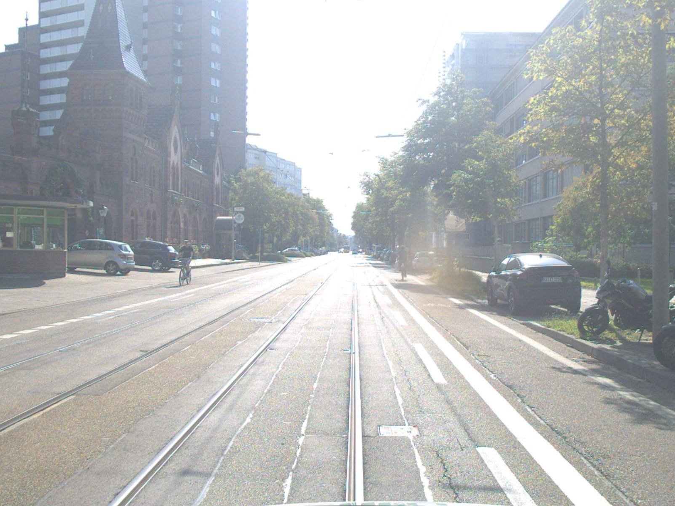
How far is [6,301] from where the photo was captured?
19116 millimetres

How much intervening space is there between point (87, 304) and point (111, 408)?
1365cm

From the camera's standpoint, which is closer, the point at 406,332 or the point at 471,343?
the point at 471,343

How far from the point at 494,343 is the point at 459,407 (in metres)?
5.26

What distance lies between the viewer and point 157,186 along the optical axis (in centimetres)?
5204

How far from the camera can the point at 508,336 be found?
12667 mm

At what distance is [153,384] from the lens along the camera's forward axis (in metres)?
7.58

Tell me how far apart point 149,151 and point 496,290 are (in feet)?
117

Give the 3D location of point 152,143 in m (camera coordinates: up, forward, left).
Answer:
(7.68, 50.70, 13.62)

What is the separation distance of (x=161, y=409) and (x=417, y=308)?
490 inches

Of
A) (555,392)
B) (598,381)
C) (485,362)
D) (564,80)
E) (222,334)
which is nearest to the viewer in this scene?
(555,392)

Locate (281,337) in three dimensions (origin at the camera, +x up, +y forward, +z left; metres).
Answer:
(-1.40, 11.87, 0.97)

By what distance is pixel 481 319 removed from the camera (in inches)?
614

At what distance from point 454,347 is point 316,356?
2549 mm

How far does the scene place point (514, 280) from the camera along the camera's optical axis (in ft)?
57.5

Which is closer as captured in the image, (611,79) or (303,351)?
(303,351)

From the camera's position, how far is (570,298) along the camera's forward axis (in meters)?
17.3

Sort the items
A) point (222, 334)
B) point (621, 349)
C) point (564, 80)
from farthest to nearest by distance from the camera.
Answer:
point (564, 80), point (222, 334), point (621, 349)

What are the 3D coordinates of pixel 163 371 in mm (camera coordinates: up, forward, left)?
(-1406, 8560, 2166)

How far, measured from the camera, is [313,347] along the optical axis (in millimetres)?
10644

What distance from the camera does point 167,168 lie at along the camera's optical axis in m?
53.4

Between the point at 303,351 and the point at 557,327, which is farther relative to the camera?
the point at 557,327

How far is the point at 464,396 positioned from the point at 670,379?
10.4ft
